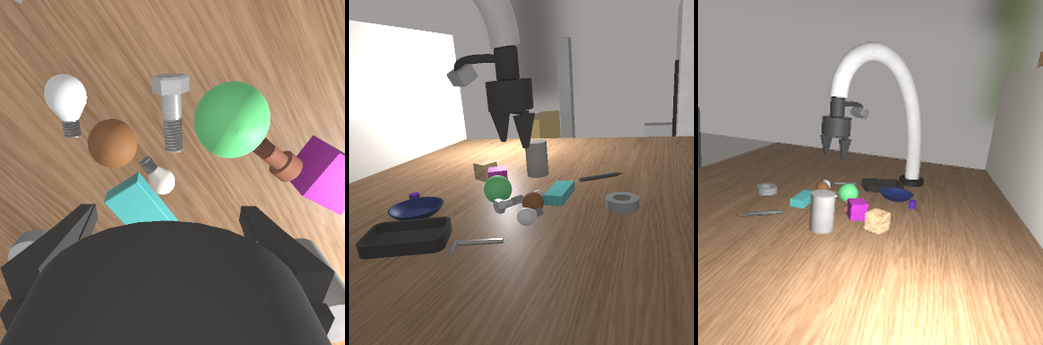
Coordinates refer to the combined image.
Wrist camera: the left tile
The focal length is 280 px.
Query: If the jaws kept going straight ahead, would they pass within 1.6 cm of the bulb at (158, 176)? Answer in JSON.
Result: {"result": false}
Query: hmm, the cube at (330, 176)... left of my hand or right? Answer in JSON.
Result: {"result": "right"}
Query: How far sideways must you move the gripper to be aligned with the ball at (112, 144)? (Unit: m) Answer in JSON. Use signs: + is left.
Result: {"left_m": 0.043}
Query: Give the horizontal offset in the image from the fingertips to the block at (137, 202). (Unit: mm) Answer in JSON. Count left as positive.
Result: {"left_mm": 30}
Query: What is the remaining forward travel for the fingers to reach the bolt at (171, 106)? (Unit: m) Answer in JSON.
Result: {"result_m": 0.103}
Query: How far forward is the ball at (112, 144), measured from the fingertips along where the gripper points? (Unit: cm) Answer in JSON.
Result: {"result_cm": 8.4}
